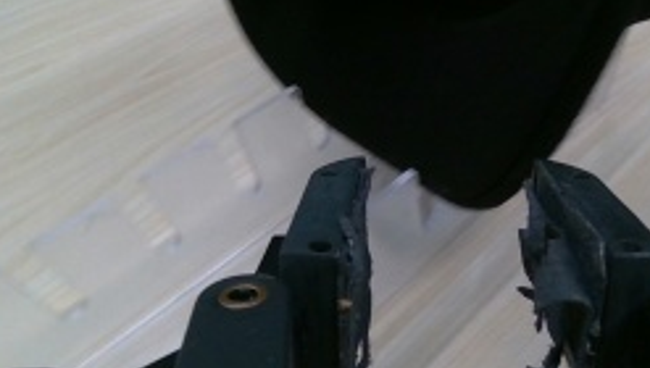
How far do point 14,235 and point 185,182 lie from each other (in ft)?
0.39

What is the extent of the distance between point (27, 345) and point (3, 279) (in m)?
0.04

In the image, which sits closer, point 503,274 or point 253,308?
point 253,308

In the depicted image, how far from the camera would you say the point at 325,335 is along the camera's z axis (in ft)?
0.26

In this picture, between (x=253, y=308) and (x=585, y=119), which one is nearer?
(x=253, y=308)

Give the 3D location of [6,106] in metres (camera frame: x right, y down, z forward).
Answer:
(-0.182, -0.045, 0.356)

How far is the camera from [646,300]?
72 mm

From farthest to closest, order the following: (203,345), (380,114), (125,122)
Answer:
(125,122)
(380,114)
(203,345)

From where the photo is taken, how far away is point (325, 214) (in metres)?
0.09

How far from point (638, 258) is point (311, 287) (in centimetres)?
4.4

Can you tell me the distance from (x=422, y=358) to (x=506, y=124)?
110mm

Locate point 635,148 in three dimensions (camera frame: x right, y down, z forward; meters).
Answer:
(0.164, -0.019, 0.282)

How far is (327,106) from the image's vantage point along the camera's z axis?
8.81 inches

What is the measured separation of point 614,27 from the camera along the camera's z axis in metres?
0.13

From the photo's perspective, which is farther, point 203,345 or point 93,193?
point 93,193

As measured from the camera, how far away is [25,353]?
0.715 feet

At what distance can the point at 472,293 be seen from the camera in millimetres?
242

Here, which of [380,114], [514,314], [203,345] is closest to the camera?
[203,345]

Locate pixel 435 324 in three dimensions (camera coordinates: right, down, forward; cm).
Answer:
(4.6, 5.9, 23.5)

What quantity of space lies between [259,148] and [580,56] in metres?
0.14

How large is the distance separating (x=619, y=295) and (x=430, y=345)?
0.540 feet

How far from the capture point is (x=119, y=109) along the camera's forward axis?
344 mm

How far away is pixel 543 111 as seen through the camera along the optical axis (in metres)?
0.15
